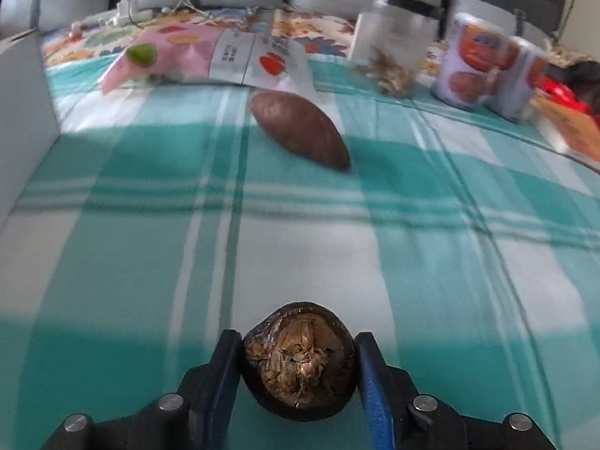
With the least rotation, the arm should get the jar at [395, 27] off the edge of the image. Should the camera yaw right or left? Left
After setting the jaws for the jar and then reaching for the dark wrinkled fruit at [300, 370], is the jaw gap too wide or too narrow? Too wide
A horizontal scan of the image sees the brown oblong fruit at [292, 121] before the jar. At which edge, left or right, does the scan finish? Right
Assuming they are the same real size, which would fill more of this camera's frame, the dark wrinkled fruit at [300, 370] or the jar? The dark wrinkled fruit
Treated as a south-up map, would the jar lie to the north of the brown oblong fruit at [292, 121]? No
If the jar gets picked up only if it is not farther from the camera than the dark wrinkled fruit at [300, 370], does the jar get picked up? No
